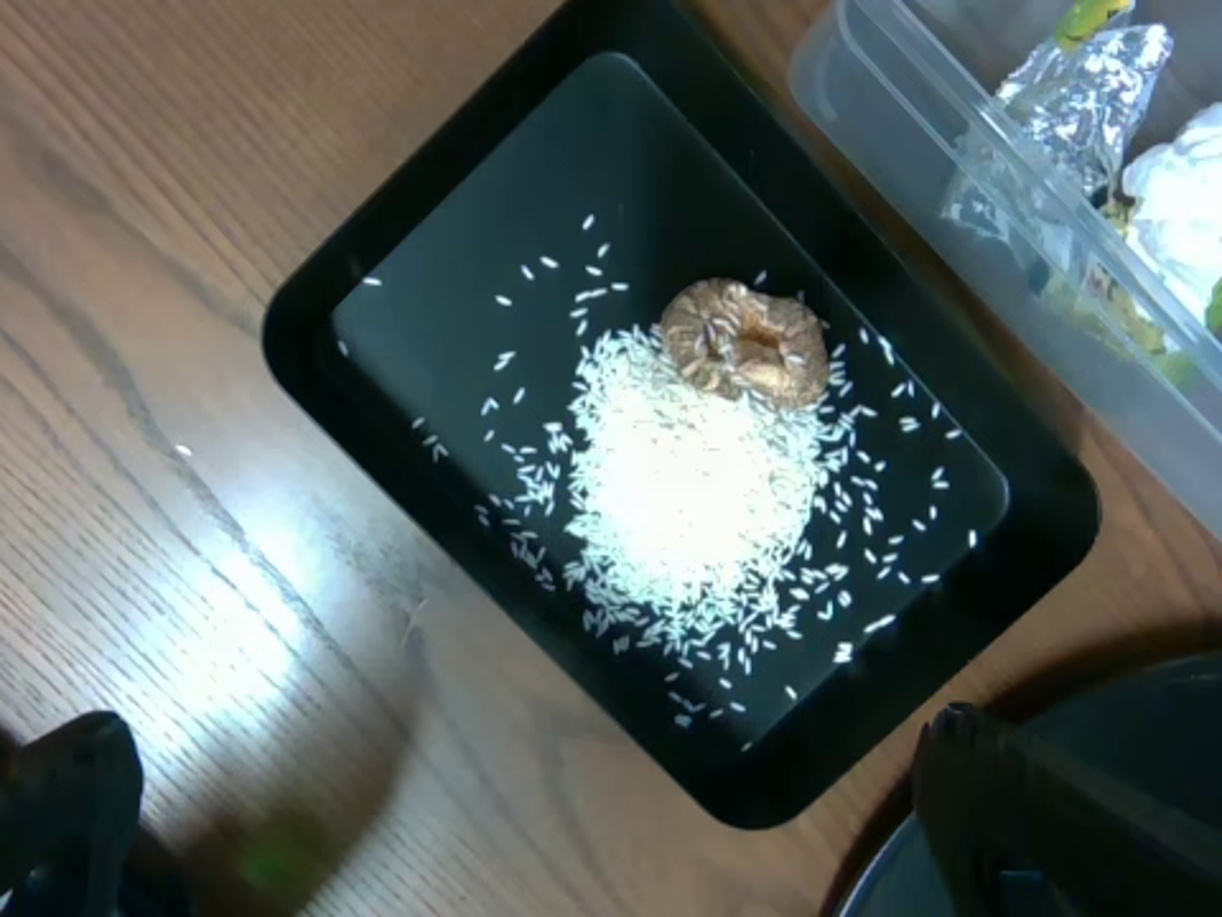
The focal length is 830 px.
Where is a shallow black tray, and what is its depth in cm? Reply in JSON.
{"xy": [322, 357], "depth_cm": 32.1}
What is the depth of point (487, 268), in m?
0.320
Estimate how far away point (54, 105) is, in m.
0.313
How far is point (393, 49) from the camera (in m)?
0.313
